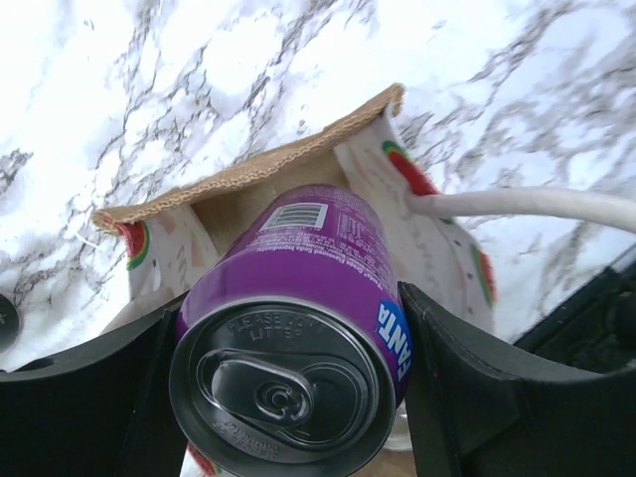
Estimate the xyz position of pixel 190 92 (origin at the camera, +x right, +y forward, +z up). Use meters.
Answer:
(-0.099, 0.292, 0.114)

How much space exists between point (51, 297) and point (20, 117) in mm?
137

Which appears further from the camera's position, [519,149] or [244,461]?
[519,149]

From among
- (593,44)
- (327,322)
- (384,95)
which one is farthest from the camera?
(593,44)

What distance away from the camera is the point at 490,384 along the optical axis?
6.7cm

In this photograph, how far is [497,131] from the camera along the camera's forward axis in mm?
319

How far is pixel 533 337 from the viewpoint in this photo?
0.348 metres

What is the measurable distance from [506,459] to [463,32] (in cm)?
32.4

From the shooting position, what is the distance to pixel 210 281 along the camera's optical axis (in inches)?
4.03

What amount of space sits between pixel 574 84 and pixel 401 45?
5.90 inches

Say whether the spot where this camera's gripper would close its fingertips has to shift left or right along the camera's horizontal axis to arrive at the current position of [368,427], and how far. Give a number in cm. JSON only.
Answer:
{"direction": "right", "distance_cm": 1.9}

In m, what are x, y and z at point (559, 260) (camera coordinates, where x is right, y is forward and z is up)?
(0.211, 0.342, -0.015)

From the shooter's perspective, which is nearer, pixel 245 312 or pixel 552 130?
pixel 245 312

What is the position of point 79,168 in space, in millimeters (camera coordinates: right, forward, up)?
(-183, 293, 57)

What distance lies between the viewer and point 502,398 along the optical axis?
0.063m

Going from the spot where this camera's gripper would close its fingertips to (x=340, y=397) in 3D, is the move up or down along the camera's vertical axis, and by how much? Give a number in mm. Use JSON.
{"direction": "down", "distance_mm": 19}

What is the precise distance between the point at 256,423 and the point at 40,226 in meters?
0.287

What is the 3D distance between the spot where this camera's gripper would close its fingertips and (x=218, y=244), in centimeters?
17.6

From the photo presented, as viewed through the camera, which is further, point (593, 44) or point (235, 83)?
point (593, 44)

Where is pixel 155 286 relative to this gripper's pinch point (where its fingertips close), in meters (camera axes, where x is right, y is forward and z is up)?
(-0.070, 0.031, -0.002)

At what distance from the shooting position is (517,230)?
1.095 feet

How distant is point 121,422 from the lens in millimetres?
80

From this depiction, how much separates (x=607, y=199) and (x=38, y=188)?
35.0 centimetres

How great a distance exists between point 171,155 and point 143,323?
22.7 cm

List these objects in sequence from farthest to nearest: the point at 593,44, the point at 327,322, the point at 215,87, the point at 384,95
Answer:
1. the point at 593,44
2. the point at 215,87
3. the point at 384,95
4. the point at 327,322

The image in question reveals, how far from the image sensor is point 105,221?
157 mm

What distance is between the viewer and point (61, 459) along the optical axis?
0.213 ft
